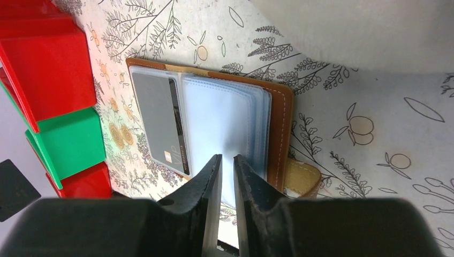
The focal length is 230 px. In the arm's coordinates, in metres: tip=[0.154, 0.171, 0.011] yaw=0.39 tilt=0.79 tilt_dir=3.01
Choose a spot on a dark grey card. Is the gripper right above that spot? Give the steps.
Dark grey card: at (155, 88)
Spot straight below the gripper: (231, 157)
Error right in the picture: about -0.078 m
Error up in the picture: about 0.031 m
Picture right, in the arm's axes = (cos(yaw), sin(yaw)) = (cos(0.39), sin(0.39)) = (0.925, 0.380)
Picture up, in the arm's axes = (-sin(yaw), cos(yaw)) = (-0.380, 0.925)
Move = error right * picture right + error up * picture up = -0.078 * (0.925, 0.380) + 0.031 * (-0.380, 0.925) = (-0.084, -0.001) m
New position = tip + move = (0.154, 0.171) + (-0.084, -0.001) = (0.070, 0.170) m
Distance to move = sqrt((-0.084)^2 + (-0.001)^2) = 0.084 m
Lined up (within 0.02 m)? 0.084 >= 0.02, so no
